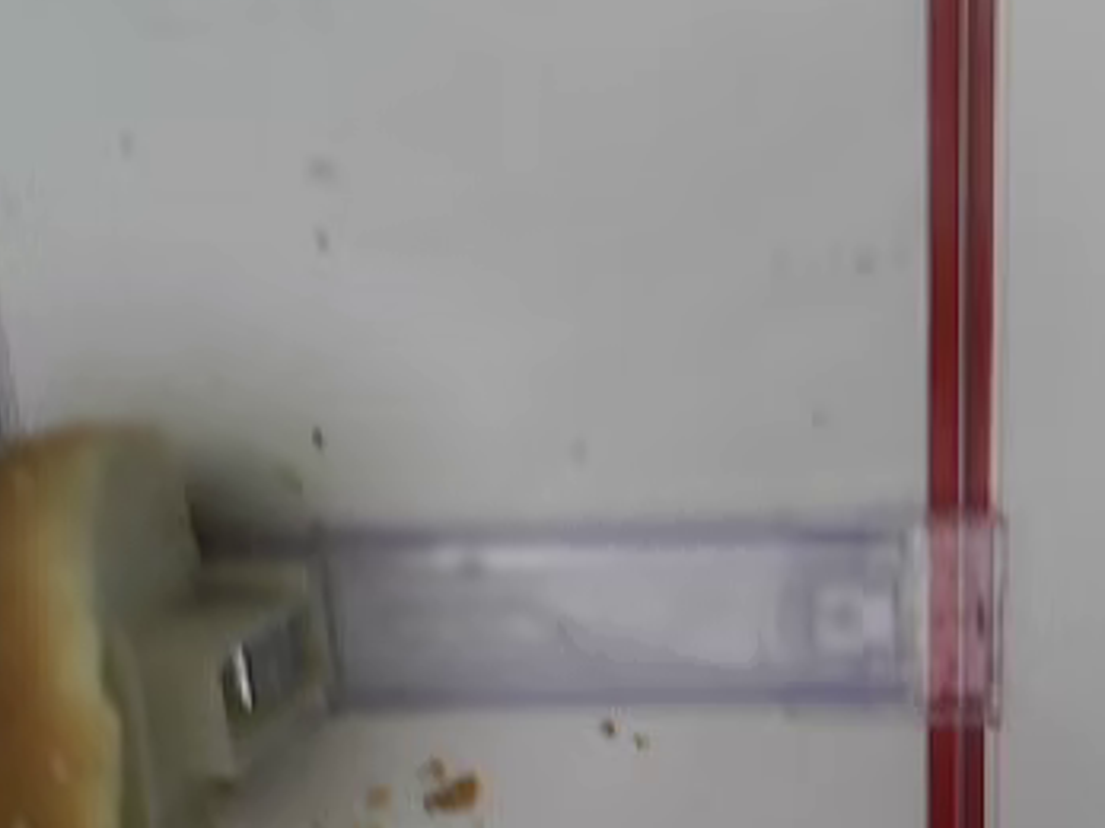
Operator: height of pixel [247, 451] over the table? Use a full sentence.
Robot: Measured up from the table, pixel [247, 451] is at 0 millimeters.
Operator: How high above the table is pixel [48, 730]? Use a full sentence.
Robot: Relative to the table, the height of pixel [48, 730] is 81 millimeters.
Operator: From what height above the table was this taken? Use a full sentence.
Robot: The lens's height over the table is 249 millimeters.
